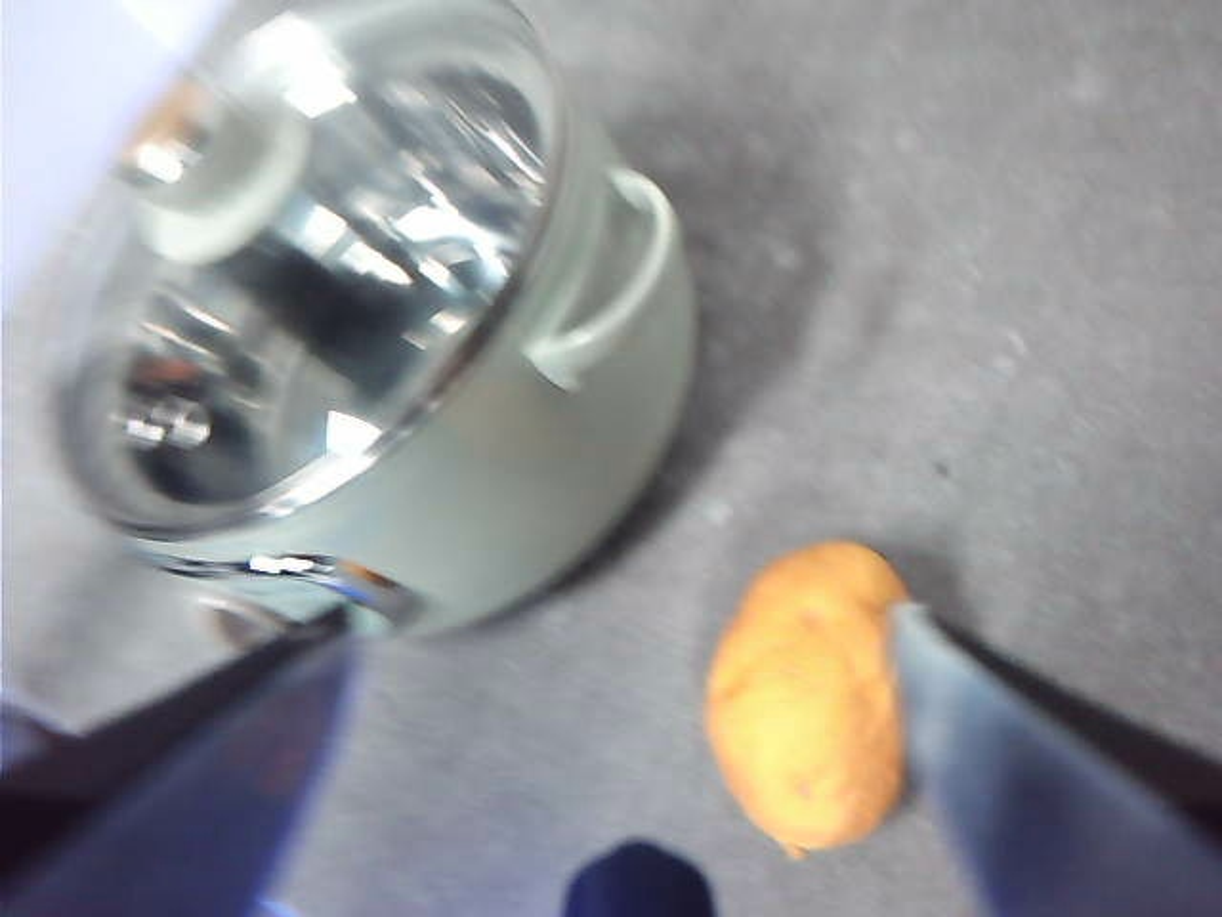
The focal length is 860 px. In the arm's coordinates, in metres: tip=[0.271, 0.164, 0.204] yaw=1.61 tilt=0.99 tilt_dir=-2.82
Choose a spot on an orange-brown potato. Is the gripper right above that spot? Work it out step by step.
Orange-brown potato: at (804, 702)
Spot straight below the gripper: (822, 801)
Error right in the image ≈ 0.000 m
Error up in the image ≈ 0.025 m
Image right, in the arm's axes = (cos(yaw), sin(yaw)) = (cos(1.61), sin(1.61)) = (-0.039, 0.999)
Image up, in the arm's axes = (-sin(yaw), cos(yaw)) = (-0.999, -0.039)
Move = error right × image right + error up × image up = 0.000 × (-0.039, 0.999) + 0.025 × (-0.999, -0.039) = (-0.025, -0.001) m
New position = tip + move = (0.271, 0.164) + (-0.025, -0.001) = (0.246, 0.163) m
Length of the move = √((-0.025)² + (-0.001)²) = 0.025 m
Lined up (within 0.02 m)? 0.025 ≥ 0.02, so no
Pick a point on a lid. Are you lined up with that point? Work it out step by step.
Lid: at (298, 344)
Spot straight below the gripper: (822, 801)
Error right in the image ≈ -0.220 m
Error up in the image ≈ 0.215 m
Image right, in the arm's axes = (cos(yaw), sin(yaw)) = (cos(1.61), sin(1.61)) = (-0.039, 0.999)
Image up, in the arm's axes = (-sin(yaw), cos(yaw)) = (-0.999, -0.039)
Move = error right × image right + error up × image up = -0.220 × (-0.039, 0.999) + 0.215 × (-0.999, -0.039) = (-0.206, -0.228) m
New position = tip + move = (0.271, 0.164) + (-0.206, -0.228) = (0.065, -0.064) m
Length of the move = √((-0.206)² + (-0.228)²) = 0.307 m
Lined up (within 0.02 m)? 0.307 ≥ 0.02, so no
